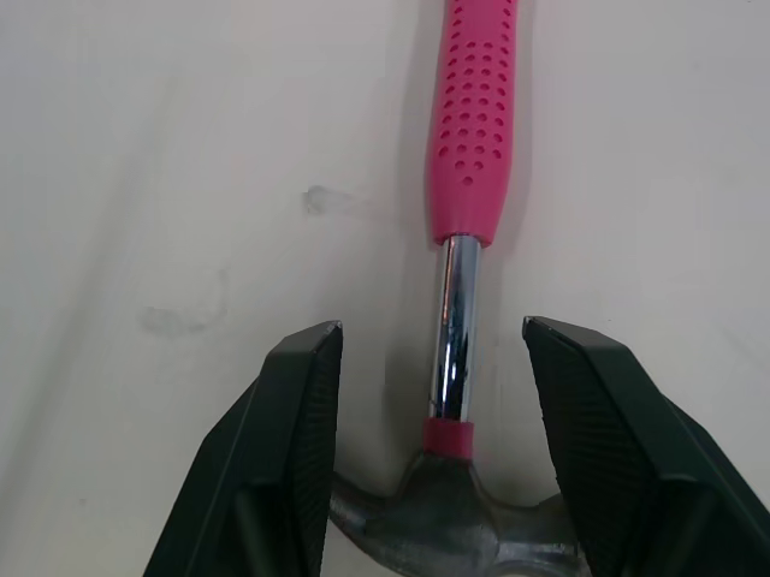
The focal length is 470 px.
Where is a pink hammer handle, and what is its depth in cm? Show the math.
Position in the image: (472, 138)
Edges: (433, 121), (511, 123)
Size in pixels = sqrt((511 - 433)**2 + (123 - 121)**2) = 78 px
Real size ~ 2.1 cm
Distance = focal length * real size / size in pixels = 470 * 2.1 / 78 = 12.7 cm
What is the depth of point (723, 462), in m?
0.061
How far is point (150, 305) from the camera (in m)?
0.134
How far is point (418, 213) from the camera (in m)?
0.141
